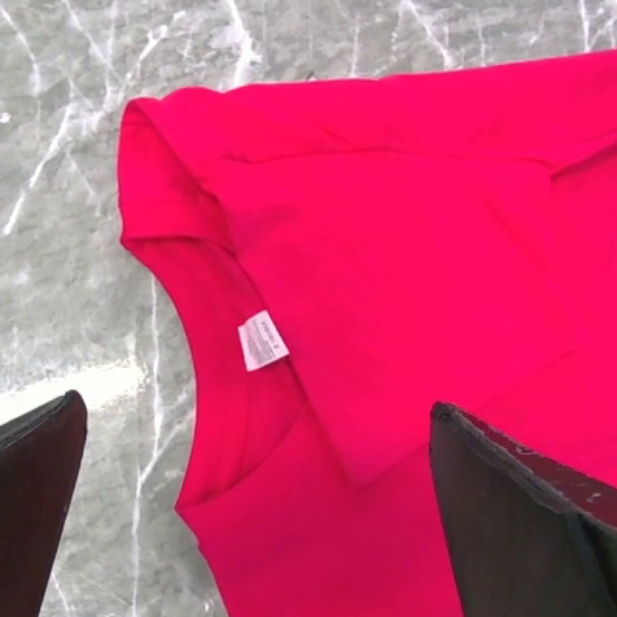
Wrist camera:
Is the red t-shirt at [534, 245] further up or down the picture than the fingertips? up
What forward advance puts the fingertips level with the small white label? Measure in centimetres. roughly 11.4 cm
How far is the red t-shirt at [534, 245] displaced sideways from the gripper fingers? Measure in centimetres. right: 15.7 cm
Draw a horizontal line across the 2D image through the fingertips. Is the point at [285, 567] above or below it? below
